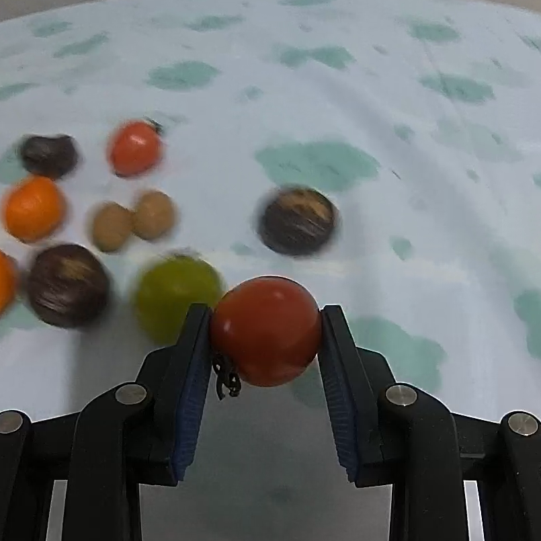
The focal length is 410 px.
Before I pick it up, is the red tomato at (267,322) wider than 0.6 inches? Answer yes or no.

yes

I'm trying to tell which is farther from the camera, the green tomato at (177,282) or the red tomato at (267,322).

the green tomato

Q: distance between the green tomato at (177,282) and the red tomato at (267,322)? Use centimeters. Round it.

6 centimeters

